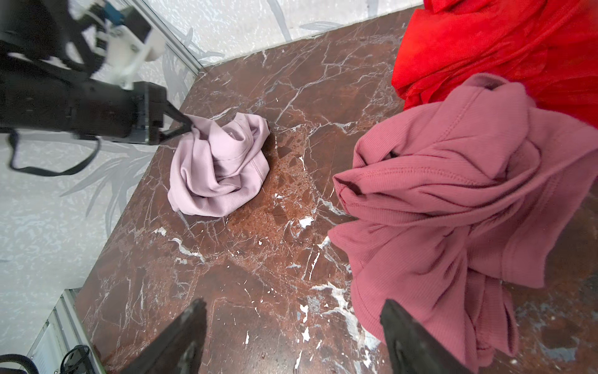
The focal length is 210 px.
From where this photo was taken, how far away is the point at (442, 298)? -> 6.4 in.
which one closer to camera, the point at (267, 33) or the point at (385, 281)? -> The point at (385, 281).
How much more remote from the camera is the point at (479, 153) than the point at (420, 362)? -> 3.2 in.
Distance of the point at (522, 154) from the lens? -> 5.9 in.
